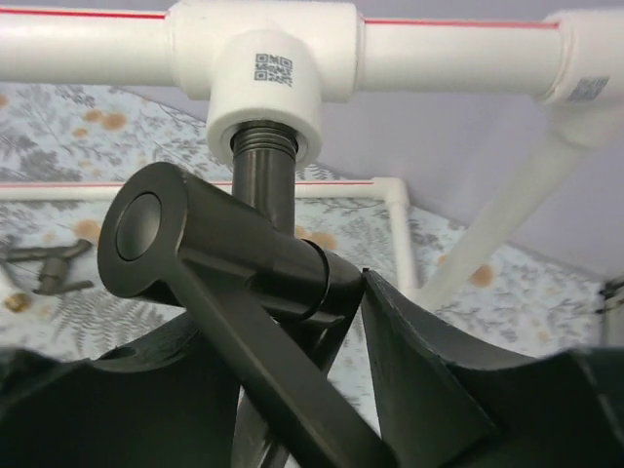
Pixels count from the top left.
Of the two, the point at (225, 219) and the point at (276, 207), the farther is the point at (276, 207).
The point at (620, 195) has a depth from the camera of 42 centimetres.
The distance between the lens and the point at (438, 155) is 49 centimetres.
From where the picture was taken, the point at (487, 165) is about 46 centimetres away.
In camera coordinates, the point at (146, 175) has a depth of 9 centimetres.
